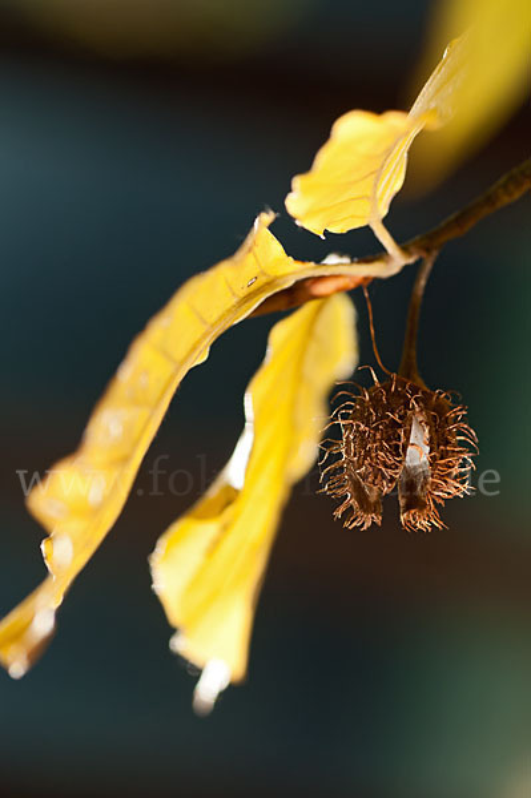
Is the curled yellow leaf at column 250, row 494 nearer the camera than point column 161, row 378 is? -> no
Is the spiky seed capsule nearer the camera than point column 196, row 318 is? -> no
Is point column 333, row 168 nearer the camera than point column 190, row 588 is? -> yes
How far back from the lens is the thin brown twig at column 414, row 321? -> 14 cm
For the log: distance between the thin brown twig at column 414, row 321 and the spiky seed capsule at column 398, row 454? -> 2 cm
